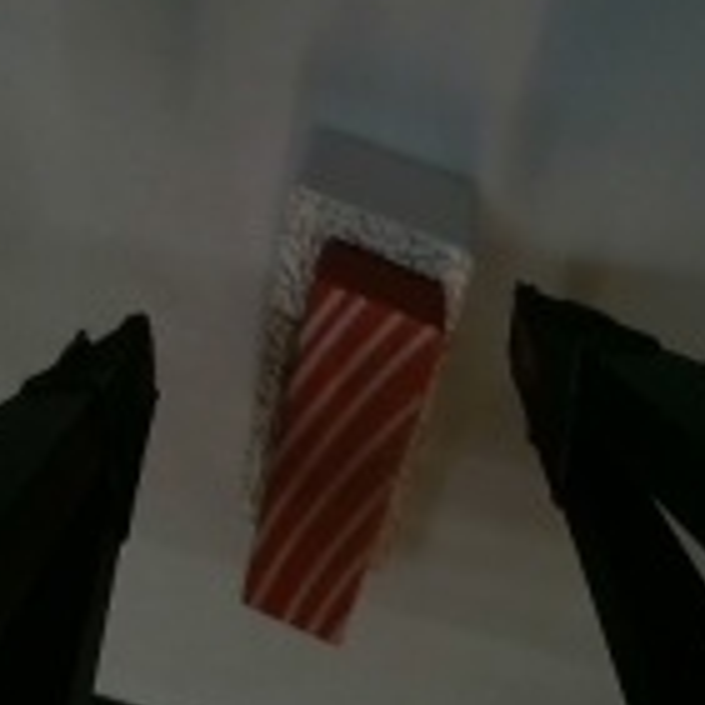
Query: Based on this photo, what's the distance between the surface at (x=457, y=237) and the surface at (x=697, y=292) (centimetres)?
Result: Approximately 5.9 cm
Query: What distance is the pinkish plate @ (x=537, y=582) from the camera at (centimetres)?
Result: Not in frame
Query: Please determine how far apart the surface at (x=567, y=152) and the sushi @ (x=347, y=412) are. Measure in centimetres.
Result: Approximately 6.5 cm
